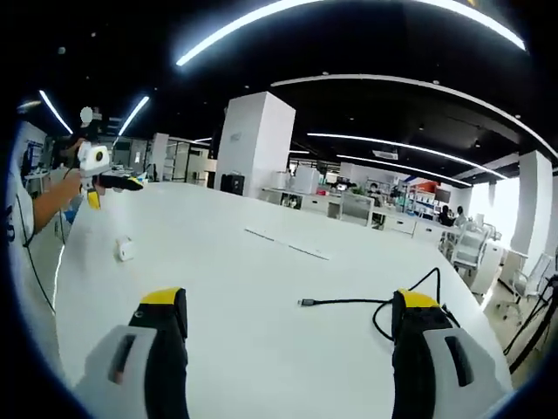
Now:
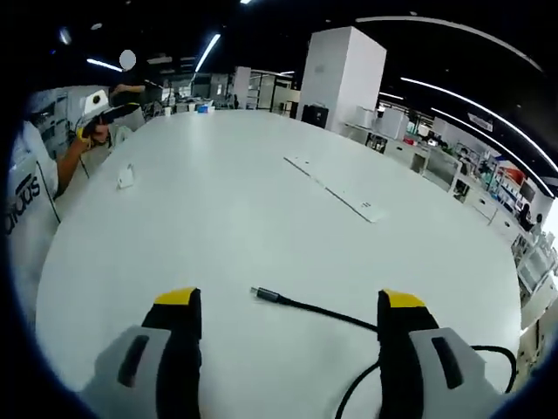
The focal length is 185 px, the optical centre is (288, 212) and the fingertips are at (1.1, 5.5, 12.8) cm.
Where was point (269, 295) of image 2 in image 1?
[309, 302]
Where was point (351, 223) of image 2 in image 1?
[316, 264]
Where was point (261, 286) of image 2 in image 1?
[303, 298]
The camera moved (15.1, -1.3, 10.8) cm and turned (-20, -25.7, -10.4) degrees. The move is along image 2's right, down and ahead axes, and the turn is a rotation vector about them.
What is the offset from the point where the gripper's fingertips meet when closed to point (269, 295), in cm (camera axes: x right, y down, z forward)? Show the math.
In image 1: (309, 302)
Lens distortion: small
Corrected for the turn = (309, 302) rotated by (20, 25.7, 10.4) degrees = (384, 248)
Disparity in x = 384 - 269 = 115 px
Pixels from centre = 384 - 288 = 96 px
Depth = (focal length × move right - pixels from centre × move ahead) / disparity = (185 × 15.1 - 96 × 10.8) / 115 = (2793.5 - 1036.8) / 115 = 1756.7 / 115 = 15.3 cm
Right of the camera ≈ -1.7 cm
Down from the camera ≈ 7.3 cm
From the fingertips = (right, down, depth) - fingertips = (-1.7, 7.3, 15.3) - (1.1, 5.5, 12.8) = (-2.8, 1.8, 2.5) cm
Is that point where the fingertips would close? no
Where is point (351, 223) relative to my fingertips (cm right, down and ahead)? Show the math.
In image 1: (316, 264)
Lens distortion: small
Corrected for the turn = (316, 264) rotated by (20, 25.7, 10.4) degrees = (405, 214)
Disparity in x = 405 - 351 = 54 px
Pixels from centre = 405 - 288 = 117 px
Depth = (focal length × move right - pixels from centre × move ahead) / disparity = (185 × 15.1 - 117 × 10.8) / 54 = (2793.5 - 1263.6) / 54 = 1529.9 / 54 = 28.3 cm
Right of the camera ≈ 10.1 cm
Down from the camera ≈ 1.7 cm
From the fingertips = (right, down, depth) - fingertips = (10.1, 1.7, 28.3) - (1.1, 5.5, 12.8) = (9.0, -3.8, 15.5) cm
Is that point where the fingertips would close? no
